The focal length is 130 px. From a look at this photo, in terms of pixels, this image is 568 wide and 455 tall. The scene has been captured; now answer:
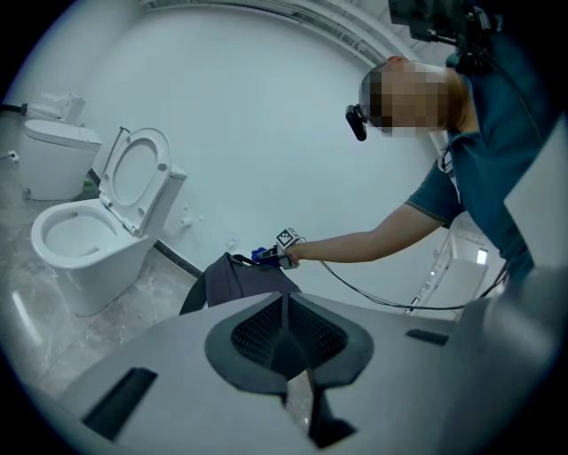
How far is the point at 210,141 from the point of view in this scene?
75.6 centimetres

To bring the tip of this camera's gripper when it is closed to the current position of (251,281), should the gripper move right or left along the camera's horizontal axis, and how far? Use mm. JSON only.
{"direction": "left", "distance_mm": 93}

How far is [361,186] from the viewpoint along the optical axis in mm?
987

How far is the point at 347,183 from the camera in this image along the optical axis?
0.96 meters

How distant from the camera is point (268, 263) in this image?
0.58m

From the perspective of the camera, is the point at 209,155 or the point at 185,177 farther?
the point at 209,155

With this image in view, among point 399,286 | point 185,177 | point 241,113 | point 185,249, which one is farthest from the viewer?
point 399,286

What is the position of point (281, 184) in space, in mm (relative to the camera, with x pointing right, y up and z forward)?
(-16, 306, 894)

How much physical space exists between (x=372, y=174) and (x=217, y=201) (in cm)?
123.9

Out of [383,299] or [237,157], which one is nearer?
[237,157]

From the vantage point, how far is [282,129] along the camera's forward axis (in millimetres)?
812

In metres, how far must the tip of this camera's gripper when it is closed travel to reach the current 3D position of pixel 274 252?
0.44

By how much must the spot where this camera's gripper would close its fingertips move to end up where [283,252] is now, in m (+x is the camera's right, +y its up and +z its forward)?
(-0.010, -0.042, 0.421)

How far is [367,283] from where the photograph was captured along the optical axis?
122.0 centimetres

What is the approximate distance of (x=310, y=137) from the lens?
0.85 metres

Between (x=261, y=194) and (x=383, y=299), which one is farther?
(x=383, y=299)

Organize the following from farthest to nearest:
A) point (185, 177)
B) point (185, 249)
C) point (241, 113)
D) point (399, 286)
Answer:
point (399, 286) > point (185, 249) > point (241, 113) > point (185, 177)

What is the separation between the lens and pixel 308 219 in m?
0.98

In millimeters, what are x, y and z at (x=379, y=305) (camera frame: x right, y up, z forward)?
(1187, -952, 1336)

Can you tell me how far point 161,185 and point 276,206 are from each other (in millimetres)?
670

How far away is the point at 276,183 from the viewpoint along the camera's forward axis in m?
0.89

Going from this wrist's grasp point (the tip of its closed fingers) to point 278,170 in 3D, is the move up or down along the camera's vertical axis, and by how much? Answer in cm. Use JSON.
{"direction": "up", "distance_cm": 45.4}

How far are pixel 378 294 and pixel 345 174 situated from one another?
54.59 inches

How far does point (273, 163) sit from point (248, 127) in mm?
314

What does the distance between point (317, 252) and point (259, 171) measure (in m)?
0.67

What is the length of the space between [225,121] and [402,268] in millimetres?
2258

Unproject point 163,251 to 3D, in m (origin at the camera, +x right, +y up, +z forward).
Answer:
(-0.975, -0.186, 0.866)
